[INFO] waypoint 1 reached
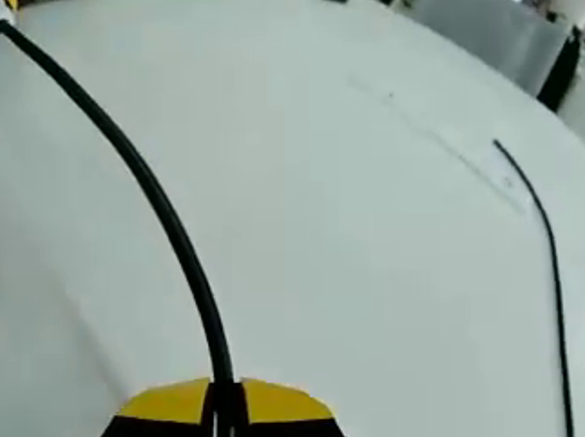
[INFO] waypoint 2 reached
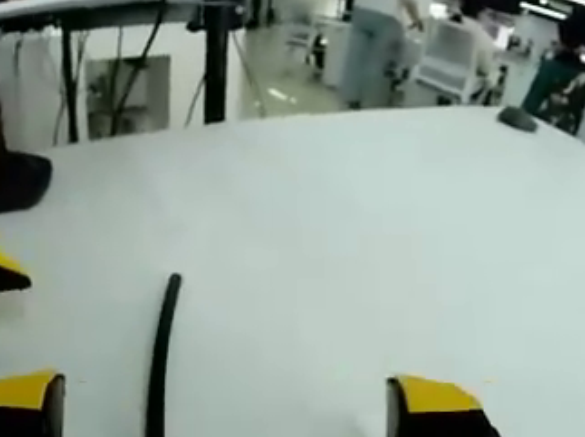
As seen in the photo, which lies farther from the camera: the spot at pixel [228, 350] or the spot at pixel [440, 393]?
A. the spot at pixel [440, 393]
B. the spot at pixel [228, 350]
B
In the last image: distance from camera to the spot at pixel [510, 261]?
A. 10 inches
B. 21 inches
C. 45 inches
A
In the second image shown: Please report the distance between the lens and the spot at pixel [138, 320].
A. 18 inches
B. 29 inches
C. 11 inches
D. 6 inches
D
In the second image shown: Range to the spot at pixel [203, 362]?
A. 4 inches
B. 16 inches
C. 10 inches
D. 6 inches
D
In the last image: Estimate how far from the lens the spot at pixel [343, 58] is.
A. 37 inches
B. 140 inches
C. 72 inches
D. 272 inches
B
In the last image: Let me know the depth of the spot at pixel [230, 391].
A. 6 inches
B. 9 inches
A
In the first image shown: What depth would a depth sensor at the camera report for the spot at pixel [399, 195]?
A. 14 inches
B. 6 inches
A
